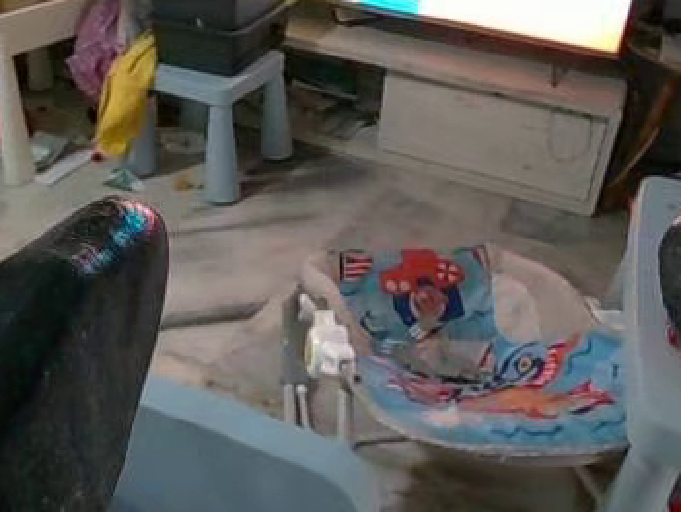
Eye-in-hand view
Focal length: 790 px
1. In this picture, how far from the camera is the surface at column 47, row 335?
7.0 cm.
2. please estimate depth for the surface at column 501, row 425
84.2 cm.
3. So how far is the surface at column 131, row 240 from the surface at column 631, row 458?
77.4 cm.
4. distance the surface at column 47, row 335 and the surface at column 146, row 300
2.8 cm.
5. Roughly how much farther back than the surface at column 631, row 458 is the surface at column 464, row 304?
53.7 cm.
